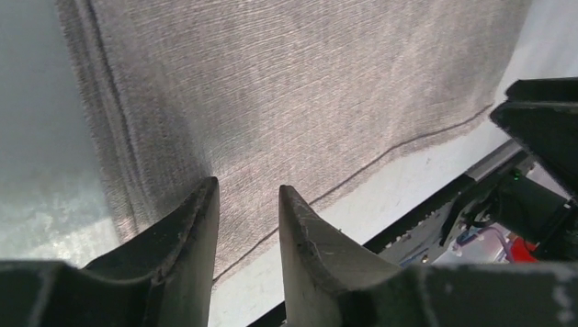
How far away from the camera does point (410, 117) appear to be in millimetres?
244

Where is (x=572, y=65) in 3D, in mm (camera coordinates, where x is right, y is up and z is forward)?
(309, 108, 456)

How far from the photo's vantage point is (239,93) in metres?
0.140

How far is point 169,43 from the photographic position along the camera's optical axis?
11.1 cm

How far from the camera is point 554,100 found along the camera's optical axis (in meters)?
0.256

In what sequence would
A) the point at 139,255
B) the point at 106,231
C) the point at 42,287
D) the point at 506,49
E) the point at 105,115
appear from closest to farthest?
the point at 42,287 → the point at 139,255 → the point at 105,115 → the point at 106,231 → the point at 506,49

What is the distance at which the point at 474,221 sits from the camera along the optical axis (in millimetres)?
464

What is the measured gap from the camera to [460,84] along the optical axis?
27.0cm

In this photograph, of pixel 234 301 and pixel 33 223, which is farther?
pixel 234 301

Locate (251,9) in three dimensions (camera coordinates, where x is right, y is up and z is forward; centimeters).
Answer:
(-1.2, 4.9, 12.4)

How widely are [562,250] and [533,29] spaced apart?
0.781 feet

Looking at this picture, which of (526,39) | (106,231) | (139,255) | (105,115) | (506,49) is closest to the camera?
(139,255)

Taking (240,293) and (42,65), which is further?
(240,293)

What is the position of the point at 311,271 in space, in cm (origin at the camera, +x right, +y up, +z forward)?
(0.4, -1.9, 7.2)

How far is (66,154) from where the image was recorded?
108 mm

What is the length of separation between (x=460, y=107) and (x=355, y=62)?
0.490 ft

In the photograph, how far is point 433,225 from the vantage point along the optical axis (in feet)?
1.367

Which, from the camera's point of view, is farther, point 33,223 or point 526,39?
point 526,39

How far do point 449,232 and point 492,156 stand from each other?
0.093 meters

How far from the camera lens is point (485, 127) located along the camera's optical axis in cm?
36.3

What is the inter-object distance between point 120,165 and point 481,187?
0.415m

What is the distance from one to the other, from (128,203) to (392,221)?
0.816ft

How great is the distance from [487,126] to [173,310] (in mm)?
364
